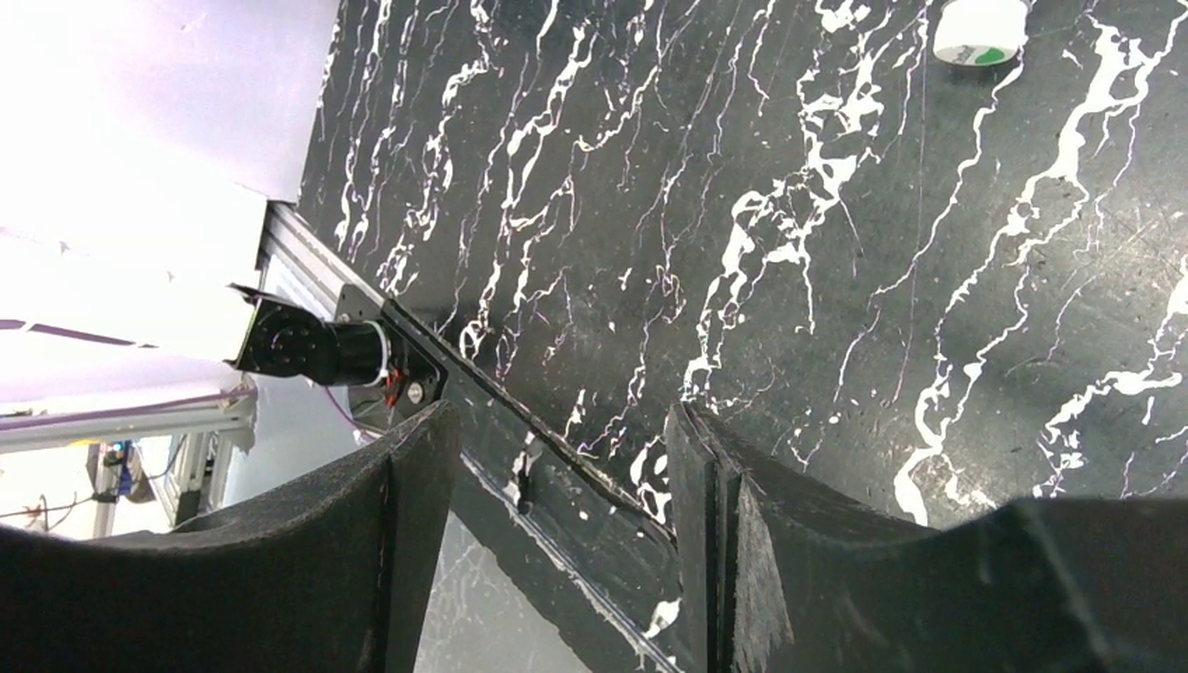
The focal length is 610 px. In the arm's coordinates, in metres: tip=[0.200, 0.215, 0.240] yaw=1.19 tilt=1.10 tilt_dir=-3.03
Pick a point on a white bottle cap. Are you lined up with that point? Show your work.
White bottle cap: at (979, 38)
Where the gripper would land if it went straight down: (862, 385)
Offset right in the picture ~ 0.063 m
Offset up in the picture ~ 0.146 m
Picture right, in the arm's axes = (cos(yaw), sin(yaw)) = (cos(1.19), sin(1.19)) = (0.372, 0.928)
Picture up, in the arm's axes = (-sin(yaw), cos(yaw)) = (-0.928, 0.372)
Move = offset right * picture right + offset up * picture up = 0.063 * (0.372, 0.928) + 0.146 * (-0.928, 0.372) = (-0.112, 0.113) m
New position = tip + move = (0.200, 0.215) + (-0.112, 0.113) = (0.088, 0.328) m
Distance to move = sqrt((-0.112)**2 + 0.113**2) = 0.159 m
Lined up (within 0.02 m)? 0.159 >= 0.02, so no
